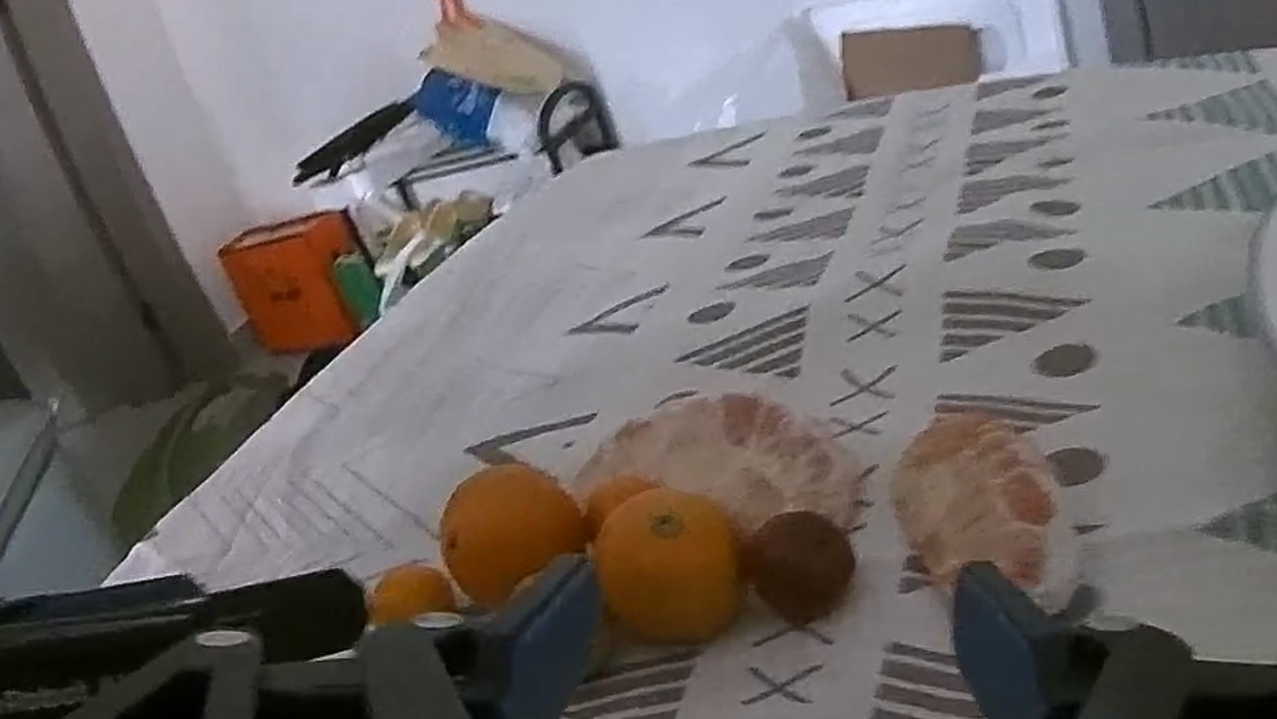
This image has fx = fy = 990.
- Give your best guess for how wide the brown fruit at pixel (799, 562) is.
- approx. 2.6 centimetres
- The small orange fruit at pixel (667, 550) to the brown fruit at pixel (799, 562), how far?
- approx. 3.1 centimetres
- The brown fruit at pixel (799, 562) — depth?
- approx. 22.9 centimetres
